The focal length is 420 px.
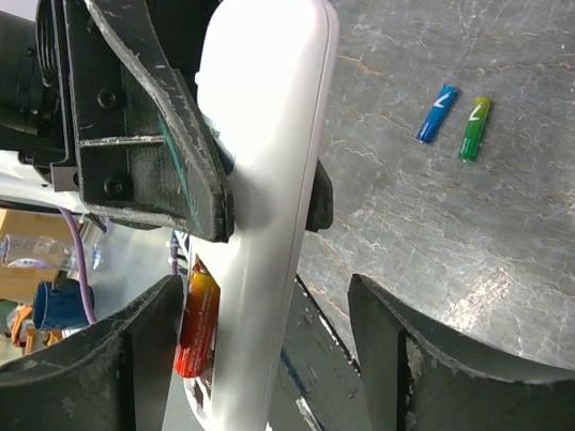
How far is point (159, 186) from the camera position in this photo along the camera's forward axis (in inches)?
4.79

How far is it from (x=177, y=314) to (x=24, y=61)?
0.500 ft

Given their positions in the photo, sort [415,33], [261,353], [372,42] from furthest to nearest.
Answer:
[372,42] → [415,33] → [261,353]

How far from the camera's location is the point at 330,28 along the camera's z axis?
0.278 ft

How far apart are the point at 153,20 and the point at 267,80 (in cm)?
8.7

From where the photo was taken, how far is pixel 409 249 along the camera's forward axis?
31.3cm

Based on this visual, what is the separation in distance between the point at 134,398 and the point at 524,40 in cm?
30.7

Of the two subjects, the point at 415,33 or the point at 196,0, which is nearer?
the point at 196,0

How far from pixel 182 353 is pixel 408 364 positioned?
77 mm

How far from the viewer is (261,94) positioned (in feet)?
0.30

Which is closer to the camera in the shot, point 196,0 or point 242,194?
point 242,194

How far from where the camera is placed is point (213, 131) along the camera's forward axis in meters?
0.10

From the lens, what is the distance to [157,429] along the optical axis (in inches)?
4.45

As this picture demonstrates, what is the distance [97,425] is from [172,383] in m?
0.49

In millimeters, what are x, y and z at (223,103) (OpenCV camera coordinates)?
(-15, -26, 99)

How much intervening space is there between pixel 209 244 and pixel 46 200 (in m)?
0.34

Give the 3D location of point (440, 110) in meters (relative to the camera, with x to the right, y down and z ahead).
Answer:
(0.109, -0.075, 0.305)

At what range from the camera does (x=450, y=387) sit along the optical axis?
0.07m

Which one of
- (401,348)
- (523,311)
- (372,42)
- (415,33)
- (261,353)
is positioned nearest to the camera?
(401,348)

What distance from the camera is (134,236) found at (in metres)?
0.67

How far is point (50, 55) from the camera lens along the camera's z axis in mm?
190

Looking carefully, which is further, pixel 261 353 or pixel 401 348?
pixel 261 353

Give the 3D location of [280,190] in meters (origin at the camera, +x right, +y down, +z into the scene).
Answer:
(-0.002, -0.006, 0.097)
